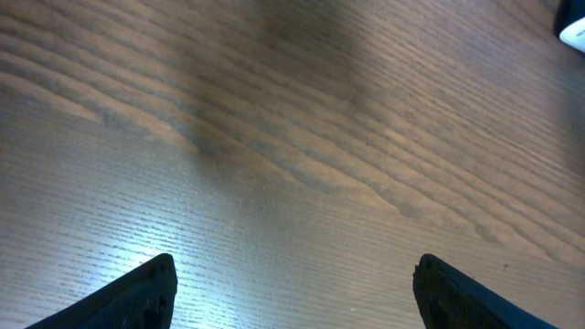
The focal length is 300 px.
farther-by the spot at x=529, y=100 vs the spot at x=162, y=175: 81 mm
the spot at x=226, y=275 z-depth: 207 mm
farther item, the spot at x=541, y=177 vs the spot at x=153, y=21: The spot at x=541, y=177
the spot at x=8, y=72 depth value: 167 mm
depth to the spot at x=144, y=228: 191 mm
